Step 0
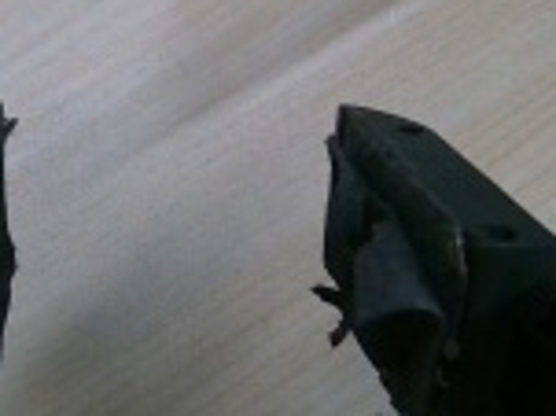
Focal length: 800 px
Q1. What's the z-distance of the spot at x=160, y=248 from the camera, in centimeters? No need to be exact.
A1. approximately 14 cm

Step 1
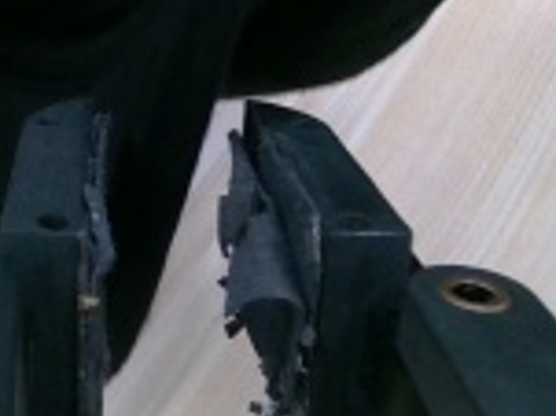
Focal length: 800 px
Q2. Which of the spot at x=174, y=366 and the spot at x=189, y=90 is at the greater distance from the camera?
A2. the spot at x=174, y=366

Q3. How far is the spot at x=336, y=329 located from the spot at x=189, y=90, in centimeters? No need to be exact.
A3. approximately 3 cm

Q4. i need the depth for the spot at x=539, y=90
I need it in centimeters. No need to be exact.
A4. approximately 32 cm

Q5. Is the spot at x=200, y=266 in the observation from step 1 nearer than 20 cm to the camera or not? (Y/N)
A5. N

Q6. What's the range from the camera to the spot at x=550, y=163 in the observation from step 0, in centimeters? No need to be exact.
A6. approximately 16 cm

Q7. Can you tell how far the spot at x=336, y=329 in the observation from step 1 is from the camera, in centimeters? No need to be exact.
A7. approximately 8 cm

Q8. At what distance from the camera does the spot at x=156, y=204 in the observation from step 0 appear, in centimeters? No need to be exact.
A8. approximately 14 cm

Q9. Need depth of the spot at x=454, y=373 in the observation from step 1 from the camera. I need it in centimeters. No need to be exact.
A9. approximately 7 cm

